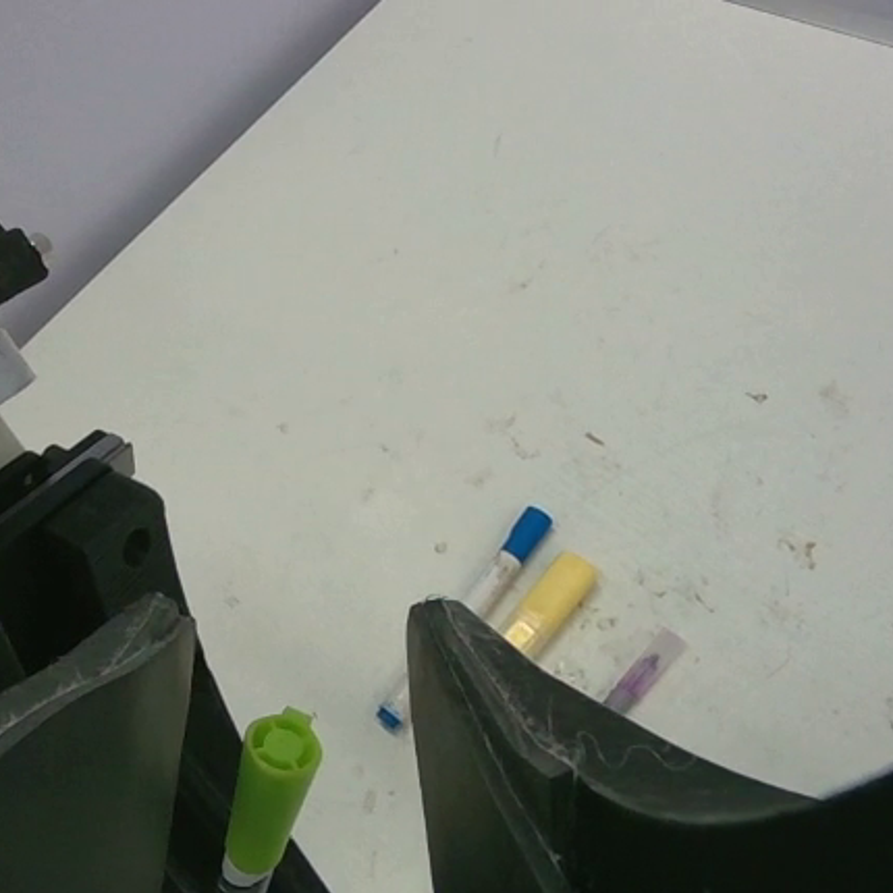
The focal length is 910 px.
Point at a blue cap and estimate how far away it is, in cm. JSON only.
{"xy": [530, 528], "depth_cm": 49.5}
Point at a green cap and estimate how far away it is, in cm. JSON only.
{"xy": [279, 752], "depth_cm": 14.2}
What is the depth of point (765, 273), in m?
0.543
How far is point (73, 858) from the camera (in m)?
0.078
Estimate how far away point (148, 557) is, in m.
0.177
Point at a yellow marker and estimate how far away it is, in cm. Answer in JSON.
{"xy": [555, 597], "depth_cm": 47.1}
